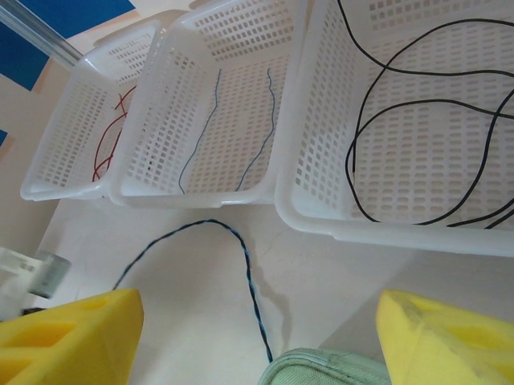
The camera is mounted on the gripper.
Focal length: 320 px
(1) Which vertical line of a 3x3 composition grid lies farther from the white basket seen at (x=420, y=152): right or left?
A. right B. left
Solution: B
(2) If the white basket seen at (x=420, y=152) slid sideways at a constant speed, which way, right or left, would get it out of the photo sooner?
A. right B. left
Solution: A
